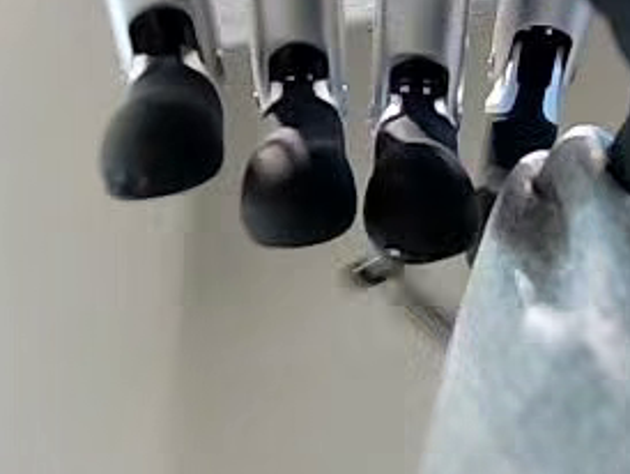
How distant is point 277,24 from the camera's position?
0.488ft

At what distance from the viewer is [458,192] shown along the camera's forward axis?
0.406 ft

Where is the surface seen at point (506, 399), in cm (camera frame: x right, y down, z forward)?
(2.8, 2.4, 10.8)

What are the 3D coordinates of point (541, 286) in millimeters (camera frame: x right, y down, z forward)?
(34, 7, 109)

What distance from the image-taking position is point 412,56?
145 millimetres

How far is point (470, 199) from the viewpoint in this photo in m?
0.125

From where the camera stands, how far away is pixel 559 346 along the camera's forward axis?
0.104m

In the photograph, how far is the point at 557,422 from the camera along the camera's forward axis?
10.2cm

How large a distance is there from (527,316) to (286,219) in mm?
46

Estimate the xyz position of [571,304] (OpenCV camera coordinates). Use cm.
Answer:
(3.7, 1.0, 10.4)

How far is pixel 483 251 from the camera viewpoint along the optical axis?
0.119 m

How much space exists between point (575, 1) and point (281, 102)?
2.68 inches

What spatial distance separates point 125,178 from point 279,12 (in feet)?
0.172

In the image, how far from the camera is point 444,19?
140mm

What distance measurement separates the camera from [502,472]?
0.349 feet
